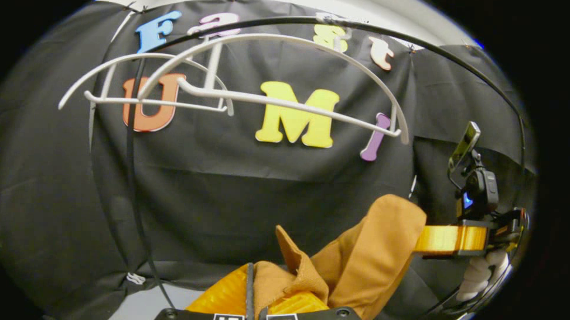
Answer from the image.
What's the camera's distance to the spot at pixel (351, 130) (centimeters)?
Around 76.6 cm

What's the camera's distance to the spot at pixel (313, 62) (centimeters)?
Around 69.5 cm

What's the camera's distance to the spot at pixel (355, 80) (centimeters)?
Around 72.9 cm

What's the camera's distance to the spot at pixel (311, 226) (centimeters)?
Around 85.0 cm

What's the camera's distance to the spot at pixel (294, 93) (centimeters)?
Around 70.5 cm

